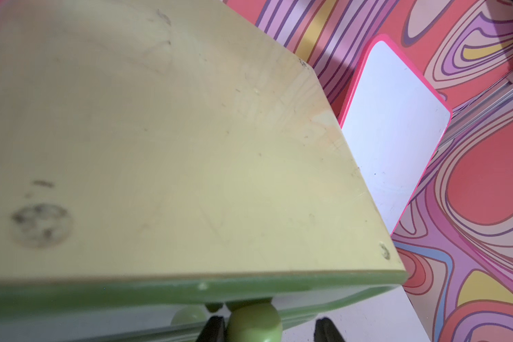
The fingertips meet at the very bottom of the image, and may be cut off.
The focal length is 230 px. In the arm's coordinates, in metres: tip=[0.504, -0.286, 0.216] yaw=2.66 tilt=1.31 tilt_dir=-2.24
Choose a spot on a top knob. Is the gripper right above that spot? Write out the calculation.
Top knob: at (254, 336)
Spot straight below the gripper: (277, 329)
Gap right in the picture ≈ -0.010 m
Gap up in the picture ≈ -0.004 m
Picture right, in the arm's axes = (cos(yaw), sin(yaw)) = (cos(2.66), sin(2.66)) = (-0.886, 0.463)
Picture up, in the arm's axes = (-sin(yaw), cos(yaw)) = (-0.463, -0.886)
Move = gap right × picture right + gap up × picture up = -0.010 × (-0.886, 0.463) + (-0.004) × (-0.463, -0.886) = (0.011, -0.001) m
Goal = tip + move = (0.504, -0.286) + (0.011, -0.001) = (0.515, -0.287) m
Length of the move = √(0.011² + (-0.001)²) = 0.011 m
Lined up (within 0.02 m)? 0.011 < 0.02, so yes
